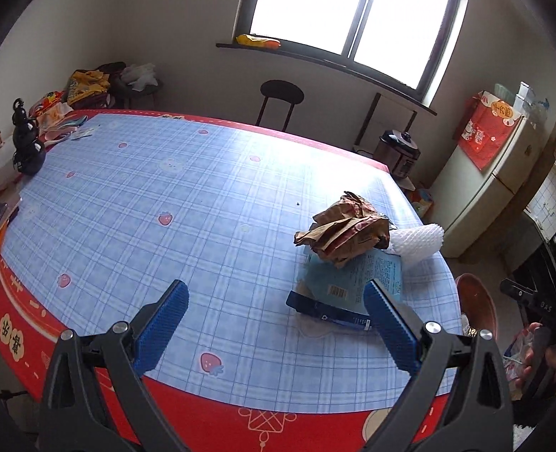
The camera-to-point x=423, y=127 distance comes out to 128.7 cm.
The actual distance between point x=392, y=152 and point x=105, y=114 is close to 143.3 cm.
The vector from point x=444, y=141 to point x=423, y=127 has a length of 27.4 cm.
